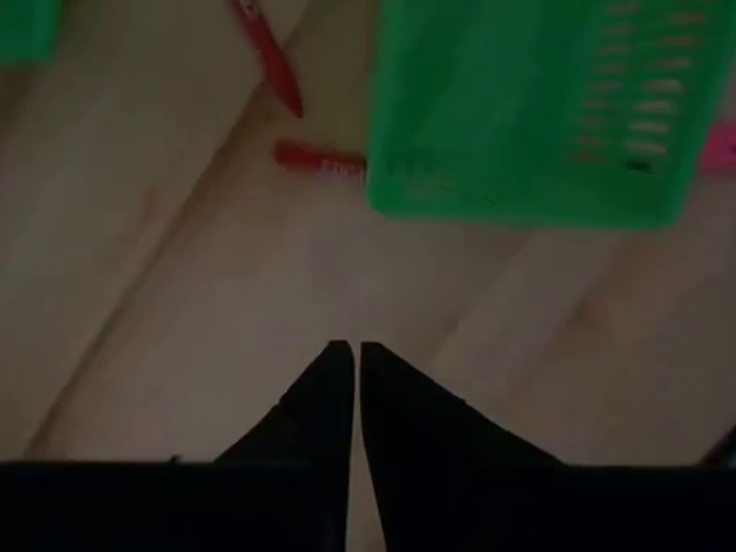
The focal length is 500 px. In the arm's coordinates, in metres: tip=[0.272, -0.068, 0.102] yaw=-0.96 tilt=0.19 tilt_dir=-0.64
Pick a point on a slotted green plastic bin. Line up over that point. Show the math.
Slotted green plastic bin: pixel (545, 97)
Going straight down, the gripper lands at: (291, 249)
Offset right in the picture ≈ 0.109 m
Offset up in the picture ≈ 0.064 m
Picture right, in the arm's axes = (cos(yaw), sin(yaw)) = (cos(-0.96), sin(-0.96)) = (0.574, -0.819)
Picture up, in the arm's axes = (-sin(yaw), cos(yaw)) = (0.819, 0.574)
Move = offset right × picture right + offset up × picture up = 0.109 × (0.574, -0.819) + 0.064 × (0.819, 0.574) = (0.115, -0.053) m
Target = tip + move = (0.272, -0.068) + (0.115, -0.053) = (0.387, -0.121) m
Length of the move = √(0.115² + (-0.053)²) = 0.127 m
Lined up already (within 0.02 m)? 0.127 ≥ 0.02, so no
